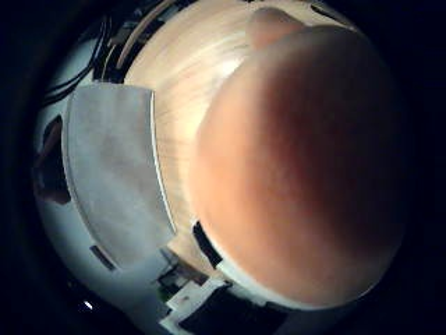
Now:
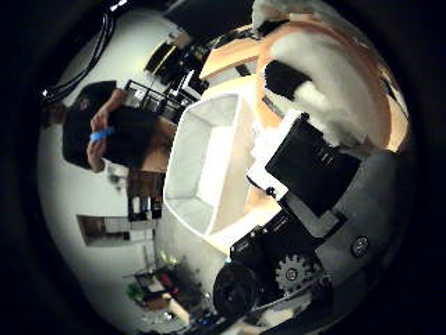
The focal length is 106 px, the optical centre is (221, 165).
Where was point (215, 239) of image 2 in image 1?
[175, 250]
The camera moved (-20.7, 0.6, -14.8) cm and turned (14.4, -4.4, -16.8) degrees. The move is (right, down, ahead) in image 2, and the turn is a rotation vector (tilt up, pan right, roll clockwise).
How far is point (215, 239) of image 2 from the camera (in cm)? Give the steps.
In image 1: (175, 250)
Lens distortion: too large to triangulate
Depth ≈ 37.4 cm
